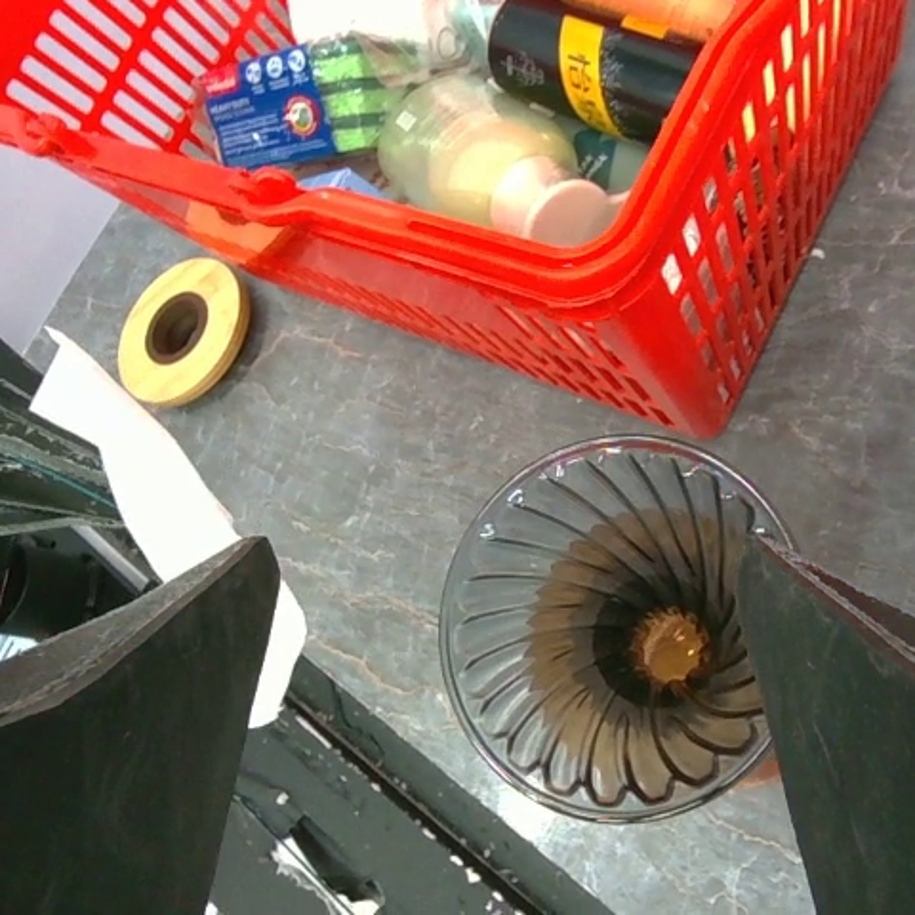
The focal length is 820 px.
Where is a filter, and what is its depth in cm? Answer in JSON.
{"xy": [599, 675], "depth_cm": 28.2}
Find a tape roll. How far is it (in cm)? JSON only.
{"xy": [183, 332], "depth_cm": 63.9}
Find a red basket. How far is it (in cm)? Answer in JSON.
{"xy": [723, 223], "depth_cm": 29.7}
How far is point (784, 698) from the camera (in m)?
0.125
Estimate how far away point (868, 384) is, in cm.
42.1
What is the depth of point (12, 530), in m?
0.204
